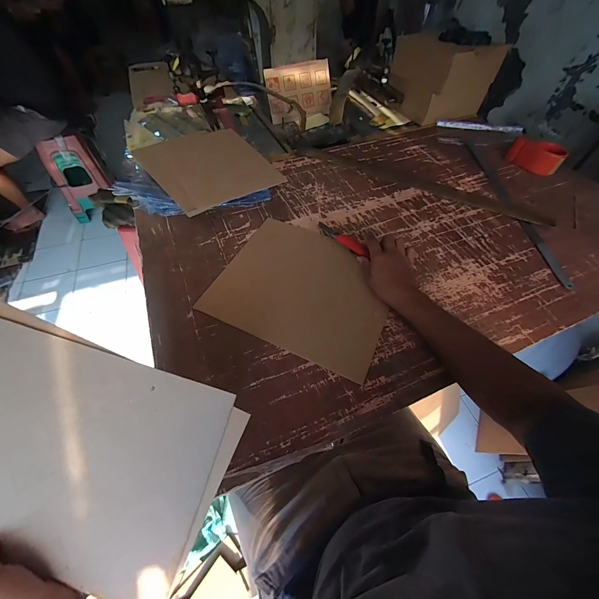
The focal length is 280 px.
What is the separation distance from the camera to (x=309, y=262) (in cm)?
61.7

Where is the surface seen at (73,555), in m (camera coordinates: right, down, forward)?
(-0.249, 0.282, 0.306)

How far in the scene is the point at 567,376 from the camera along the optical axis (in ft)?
3.675

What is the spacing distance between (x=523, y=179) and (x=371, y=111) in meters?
0.632

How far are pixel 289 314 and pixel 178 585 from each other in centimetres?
109.0

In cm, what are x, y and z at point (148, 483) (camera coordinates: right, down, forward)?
(-17.3, 21.1, 31.8)

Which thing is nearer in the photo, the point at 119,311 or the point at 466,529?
the point at 466,529

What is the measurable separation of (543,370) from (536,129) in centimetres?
116.4

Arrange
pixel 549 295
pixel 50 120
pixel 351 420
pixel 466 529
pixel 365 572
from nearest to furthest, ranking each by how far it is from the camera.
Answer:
pixel 466 529 < pixel 365 572 < pixel 351 420 < pixel 549 295 < pixel 50 120

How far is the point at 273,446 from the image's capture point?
1.329ft

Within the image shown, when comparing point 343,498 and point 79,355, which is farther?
point 343,498

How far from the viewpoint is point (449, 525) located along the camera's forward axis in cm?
30.3

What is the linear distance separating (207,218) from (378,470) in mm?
665

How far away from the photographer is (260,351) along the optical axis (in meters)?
0.486

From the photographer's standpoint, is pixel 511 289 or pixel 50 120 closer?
pixel 511 289

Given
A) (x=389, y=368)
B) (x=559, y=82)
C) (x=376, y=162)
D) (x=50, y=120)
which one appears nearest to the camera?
(x=389, y=368)

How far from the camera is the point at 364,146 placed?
934mm

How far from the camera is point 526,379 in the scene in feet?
1.287

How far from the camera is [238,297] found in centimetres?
56.2

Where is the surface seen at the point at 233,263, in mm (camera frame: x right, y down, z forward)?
(-143, -78, 606)

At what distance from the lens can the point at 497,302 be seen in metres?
0.557

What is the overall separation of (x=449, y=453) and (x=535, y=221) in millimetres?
1045

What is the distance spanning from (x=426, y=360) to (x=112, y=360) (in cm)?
47.1
